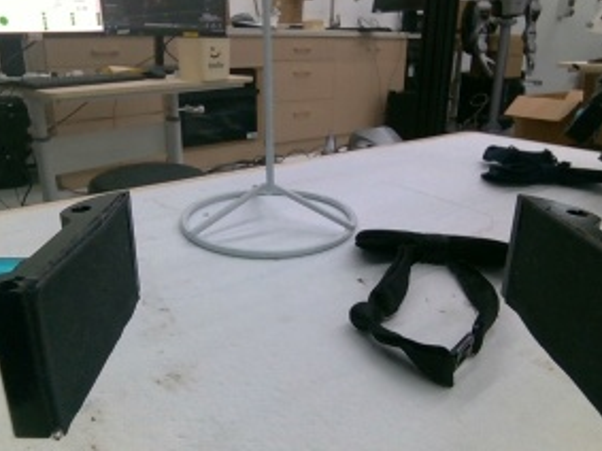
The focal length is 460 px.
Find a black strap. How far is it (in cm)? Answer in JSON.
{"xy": [441, 249], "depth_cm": 29.0}
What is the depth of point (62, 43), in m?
2.257
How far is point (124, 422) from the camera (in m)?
0.173
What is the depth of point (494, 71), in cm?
340.7
